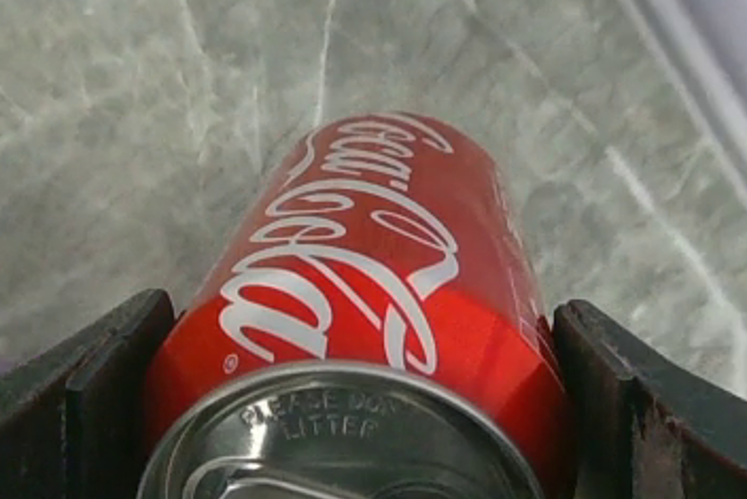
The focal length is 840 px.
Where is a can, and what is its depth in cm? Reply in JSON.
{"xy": [357, 485], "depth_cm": 10.5}
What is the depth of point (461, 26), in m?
0.347
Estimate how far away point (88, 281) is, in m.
0.323
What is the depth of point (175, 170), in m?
0.330
